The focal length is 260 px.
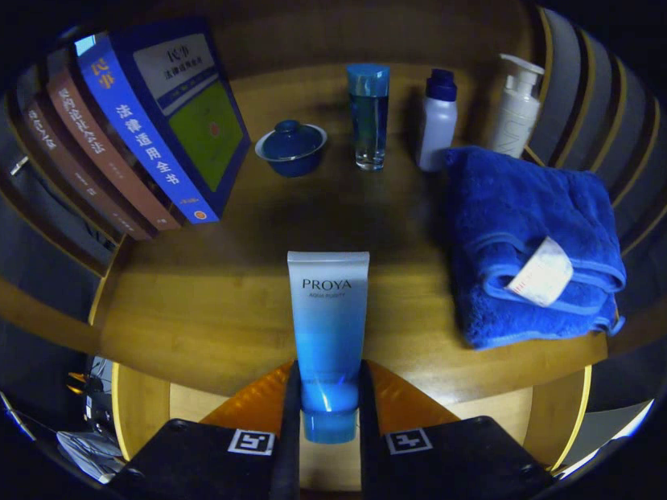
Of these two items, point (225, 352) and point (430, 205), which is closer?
point (225, 352)

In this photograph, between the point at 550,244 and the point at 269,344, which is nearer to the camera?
the point at 550,244

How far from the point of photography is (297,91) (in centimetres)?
26.8

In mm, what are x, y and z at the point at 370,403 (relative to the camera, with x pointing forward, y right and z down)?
(89, 15, 71)

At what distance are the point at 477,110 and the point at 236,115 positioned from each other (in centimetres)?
31.8

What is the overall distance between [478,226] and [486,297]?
0.052 m

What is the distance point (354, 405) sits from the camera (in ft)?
0.375

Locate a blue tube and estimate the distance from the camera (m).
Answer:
[328, 338], 0.115 m

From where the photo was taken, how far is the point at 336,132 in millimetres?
328

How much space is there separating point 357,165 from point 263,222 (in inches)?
5.19

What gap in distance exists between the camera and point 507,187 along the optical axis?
5.99 inches

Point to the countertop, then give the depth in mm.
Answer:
(198, 306), 208 mm

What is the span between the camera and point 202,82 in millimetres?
192

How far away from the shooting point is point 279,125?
0.243 meters

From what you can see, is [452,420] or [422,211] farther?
[422,211]

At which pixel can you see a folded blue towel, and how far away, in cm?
(531, 243), 13.5 cm

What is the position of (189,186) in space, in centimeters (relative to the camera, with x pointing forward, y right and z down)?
(21.5, -13.5, -7.0)

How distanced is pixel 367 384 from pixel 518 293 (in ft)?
0.351

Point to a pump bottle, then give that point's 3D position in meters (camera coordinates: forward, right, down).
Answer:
[516, 109], at (0.174, 0.180, -0.162)

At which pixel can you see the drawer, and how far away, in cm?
(145, 407), 20.4 cm

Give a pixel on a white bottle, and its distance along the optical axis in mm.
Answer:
[437,122], 207 mm

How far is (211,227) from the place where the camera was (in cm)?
26.1

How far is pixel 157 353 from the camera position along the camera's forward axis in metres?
0.182
